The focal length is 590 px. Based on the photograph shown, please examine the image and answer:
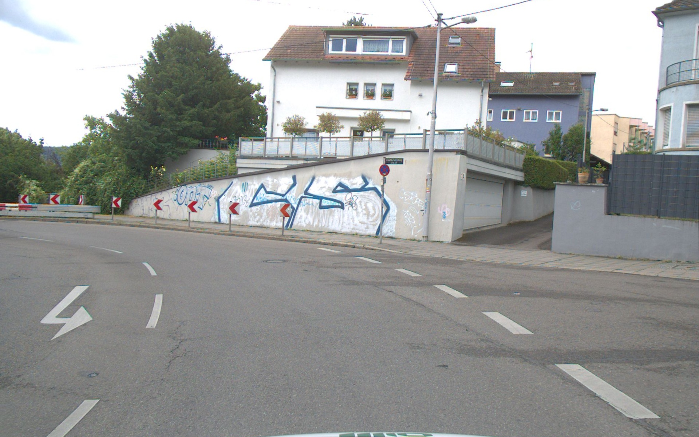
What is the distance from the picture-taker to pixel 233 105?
127 ft

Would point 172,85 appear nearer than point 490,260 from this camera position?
No

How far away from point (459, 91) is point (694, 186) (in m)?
16.0

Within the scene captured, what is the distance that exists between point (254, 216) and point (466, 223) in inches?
452

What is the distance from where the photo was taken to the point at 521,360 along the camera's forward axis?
6018 mm

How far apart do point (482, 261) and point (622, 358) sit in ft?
35.8

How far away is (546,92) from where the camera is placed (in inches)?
2054

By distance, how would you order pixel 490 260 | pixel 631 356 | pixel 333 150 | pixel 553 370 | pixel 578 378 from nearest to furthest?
pixel 578 378 → pixel 553 370 → pixel 631 356 → pixel 490 260 → pixel 333 150

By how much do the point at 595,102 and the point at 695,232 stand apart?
138 feet

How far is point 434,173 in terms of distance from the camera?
74.2ft

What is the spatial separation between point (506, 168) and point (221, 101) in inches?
801

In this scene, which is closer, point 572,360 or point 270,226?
point 572,360

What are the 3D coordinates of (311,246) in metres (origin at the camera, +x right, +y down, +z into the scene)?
(-1.57, 1.06, 20.91)

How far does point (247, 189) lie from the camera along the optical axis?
29990mm

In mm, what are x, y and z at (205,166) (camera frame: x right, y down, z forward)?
(-8582, -2619, 33673)

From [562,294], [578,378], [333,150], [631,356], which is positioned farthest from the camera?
[333,150]

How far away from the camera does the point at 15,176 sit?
47.0m

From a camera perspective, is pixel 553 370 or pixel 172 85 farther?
pixel 172 85

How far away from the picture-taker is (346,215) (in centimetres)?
2568

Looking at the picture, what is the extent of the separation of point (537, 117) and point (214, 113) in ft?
98.4

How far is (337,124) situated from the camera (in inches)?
1134

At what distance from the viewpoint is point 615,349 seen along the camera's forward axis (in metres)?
6.49

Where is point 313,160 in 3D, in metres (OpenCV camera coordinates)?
(-2.01, -2.50, 28.08)
